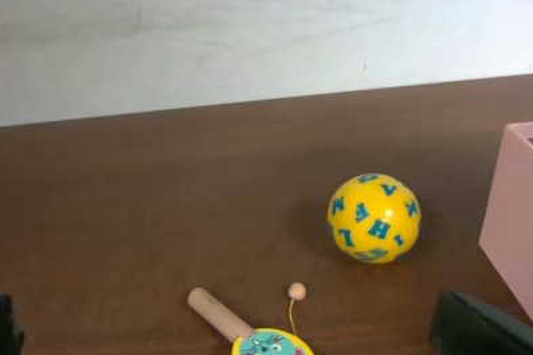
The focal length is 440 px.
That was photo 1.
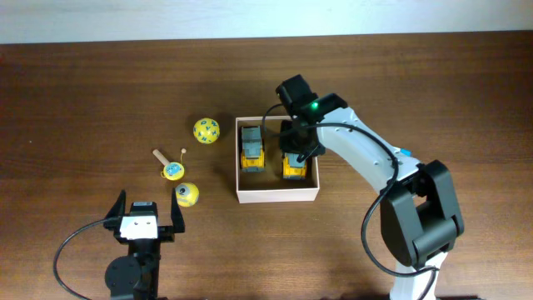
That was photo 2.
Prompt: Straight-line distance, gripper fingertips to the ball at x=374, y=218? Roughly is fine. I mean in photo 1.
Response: Roughly 242 millimeters.

